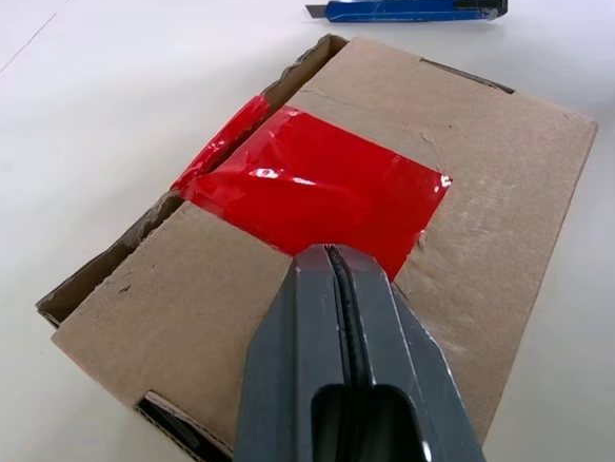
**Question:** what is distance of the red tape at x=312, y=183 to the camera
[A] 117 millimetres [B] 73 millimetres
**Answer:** A

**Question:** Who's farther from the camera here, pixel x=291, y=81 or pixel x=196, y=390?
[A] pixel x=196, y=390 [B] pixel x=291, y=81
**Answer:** B

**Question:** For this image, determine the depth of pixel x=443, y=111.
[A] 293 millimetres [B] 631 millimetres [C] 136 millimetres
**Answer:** C

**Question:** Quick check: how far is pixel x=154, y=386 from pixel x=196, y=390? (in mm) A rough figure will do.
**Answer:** 9 millimetres.

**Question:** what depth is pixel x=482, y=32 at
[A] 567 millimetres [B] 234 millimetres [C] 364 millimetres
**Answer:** B

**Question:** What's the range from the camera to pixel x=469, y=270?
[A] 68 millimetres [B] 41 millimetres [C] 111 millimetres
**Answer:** C

